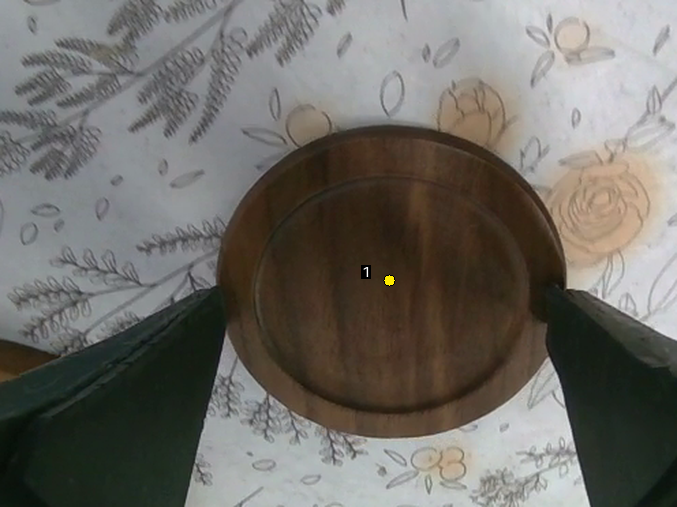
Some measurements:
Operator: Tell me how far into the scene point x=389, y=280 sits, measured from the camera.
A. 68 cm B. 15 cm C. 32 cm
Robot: B
